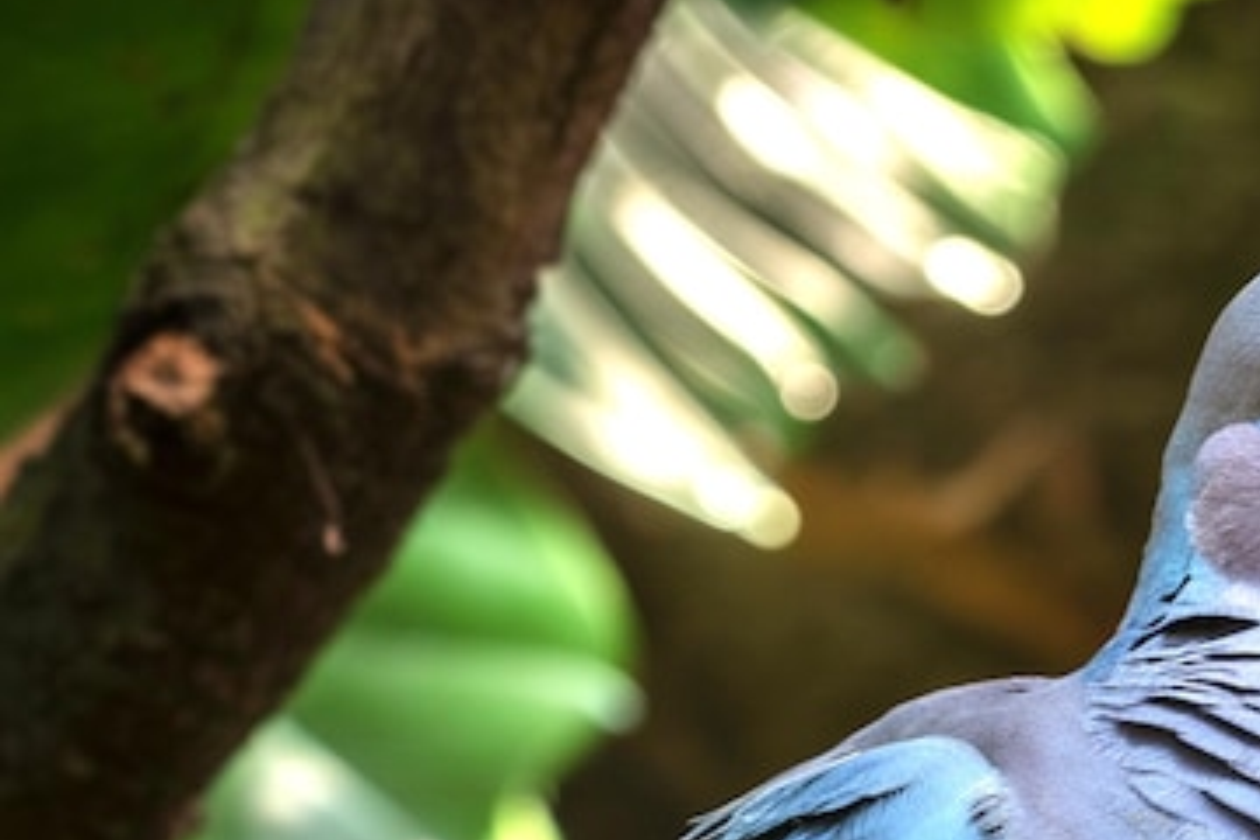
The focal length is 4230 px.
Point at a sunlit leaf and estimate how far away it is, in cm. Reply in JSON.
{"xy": [764, 257], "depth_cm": 82.6}
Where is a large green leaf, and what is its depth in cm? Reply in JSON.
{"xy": [435, 722], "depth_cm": 81.5}
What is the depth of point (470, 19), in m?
0.594
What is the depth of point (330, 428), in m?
0.601
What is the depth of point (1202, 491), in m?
0.563
